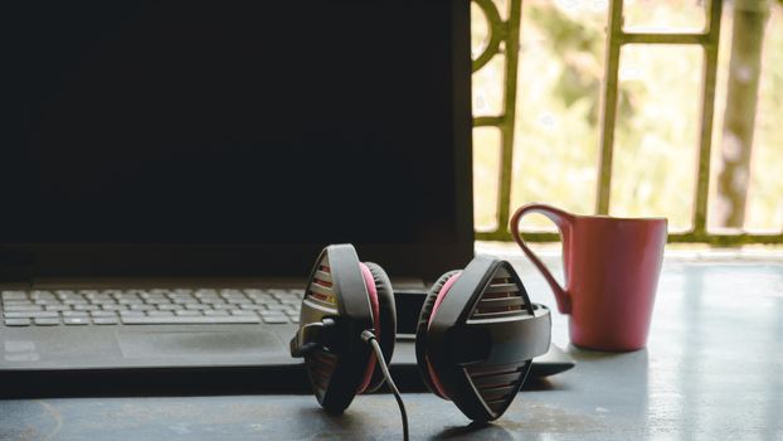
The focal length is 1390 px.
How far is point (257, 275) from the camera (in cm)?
118.2
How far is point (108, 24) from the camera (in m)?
1.169
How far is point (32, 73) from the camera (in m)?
1.146
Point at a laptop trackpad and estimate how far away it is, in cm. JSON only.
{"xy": [197, 343], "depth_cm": 91.5}
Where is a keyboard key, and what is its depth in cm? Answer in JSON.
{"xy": [190, 320], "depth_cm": 97.1}
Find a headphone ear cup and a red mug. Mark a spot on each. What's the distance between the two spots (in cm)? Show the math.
Headphone ear cup: pixel (423, 335), depth ~ 80.8 cm
Red mug: pixel (603, 275), depth ~ 104.4 cm
Offset across the image ~ 14.3 cm
Depth offset = 104.4 - 80.8 = 23.6 cm
Total distance = sqrt(offset across the image**2 + depth offset**2) = sqrt(14.3**2 + 23.6**2) = 27.6 cm
